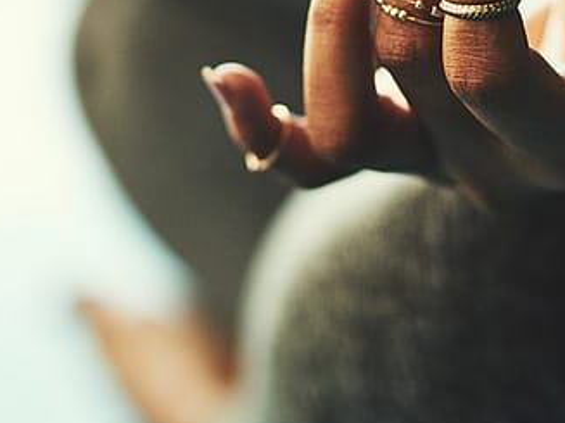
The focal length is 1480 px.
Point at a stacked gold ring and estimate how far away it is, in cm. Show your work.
Position in the image: (481, 7)
Opposite edges: (439, 9), (519, 6)
Size in pixels = sqrt((519 - 439)^2 + (9 - 6)^2) = 80 px
Actual size ≈ 1.6 cm
Distance = focal length * actual size / size in pixels = 1480 * 1.6 / 80 = 29.6 cm
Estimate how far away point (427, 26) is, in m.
0.299
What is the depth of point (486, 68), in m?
0.298
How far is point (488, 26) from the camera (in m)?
0.292
